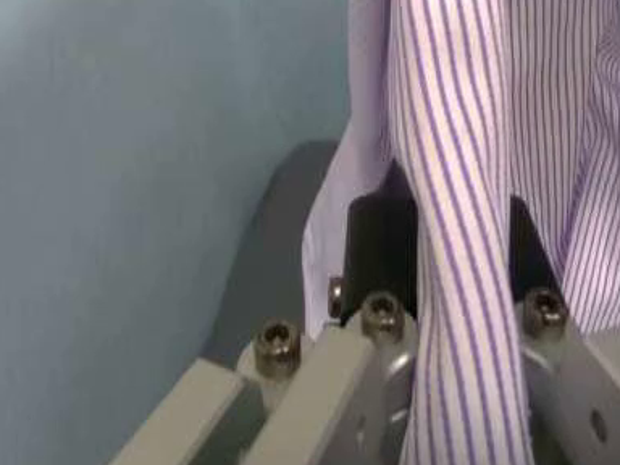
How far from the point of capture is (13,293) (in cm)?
46.1

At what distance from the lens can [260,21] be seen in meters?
0.733

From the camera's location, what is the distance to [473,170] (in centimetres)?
10.0

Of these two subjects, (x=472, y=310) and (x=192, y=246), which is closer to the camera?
(x=472, y=310)

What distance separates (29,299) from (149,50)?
23.6 cm

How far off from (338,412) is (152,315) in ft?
1.853

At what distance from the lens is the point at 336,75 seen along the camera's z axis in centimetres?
76.2

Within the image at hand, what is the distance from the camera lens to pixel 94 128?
21.00 inches

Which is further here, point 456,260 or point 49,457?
point 49,457

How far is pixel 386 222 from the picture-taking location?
0.375 ft

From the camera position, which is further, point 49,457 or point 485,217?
point 49,457

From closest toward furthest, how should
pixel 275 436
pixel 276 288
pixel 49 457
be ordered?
pixel 275 436, pixel 49 457, pixel 276 288

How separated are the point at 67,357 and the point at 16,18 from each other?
227mm

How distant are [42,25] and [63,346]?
0.216 meters

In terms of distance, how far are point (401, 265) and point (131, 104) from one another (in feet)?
1.711

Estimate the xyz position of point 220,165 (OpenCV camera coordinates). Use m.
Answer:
(-0.118, -0.068, 0.721)

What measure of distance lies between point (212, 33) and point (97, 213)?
0.249 meters

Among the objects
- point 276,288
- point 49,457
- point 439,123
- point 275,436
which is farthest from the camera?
point 276,288

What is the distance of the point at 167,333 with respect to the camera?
0.634m

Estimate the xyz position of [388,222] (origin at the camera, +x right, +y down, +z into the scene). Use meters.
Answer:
(0.018, -0.002, 0.114)

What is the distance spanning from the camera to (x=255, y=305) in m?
0.699

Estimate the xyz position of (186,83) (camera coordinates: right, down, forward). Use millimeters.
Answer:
(-148, -137, 652)

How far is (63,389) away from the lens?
508 mm
